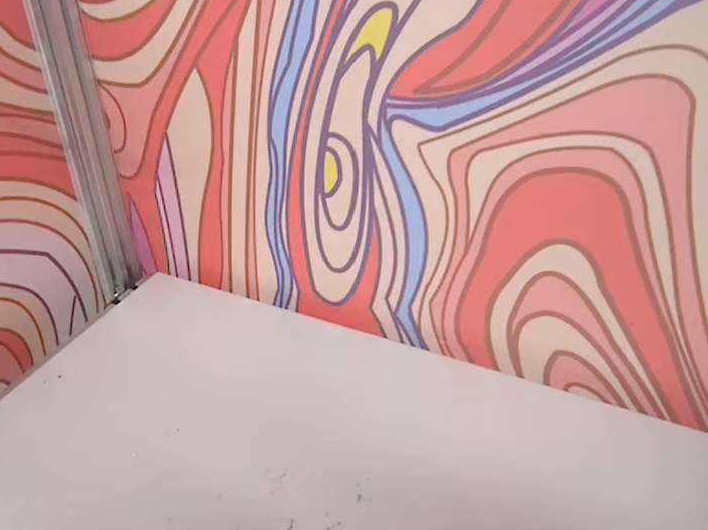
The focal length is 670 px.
In this image, the depth of pixel (604, 150) is roughly 0.499 meters.
Checking pixel (372, 195) against pixel (682, 23), the farther from the camera turns out to be pixel (372, 195).
The range from the camera to pixel (530, 194) is 0.531 meters.
From the look of it, pixel (138, 212) is 0.716 meters from the camera.
